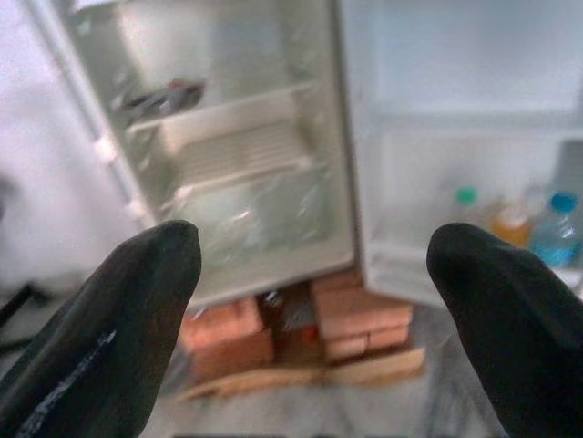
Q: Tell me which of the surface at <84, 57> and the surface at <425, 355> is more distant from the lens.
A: the surface at <425, 355>
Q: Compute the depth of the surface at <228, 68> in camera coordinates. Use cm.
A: 90.0 cm
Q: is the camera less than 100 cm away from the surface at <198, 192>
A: yes
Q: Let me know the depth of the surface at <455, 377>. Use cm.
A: 87.0 cm
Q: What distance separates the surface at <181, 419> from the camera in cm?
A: 89.4 cm
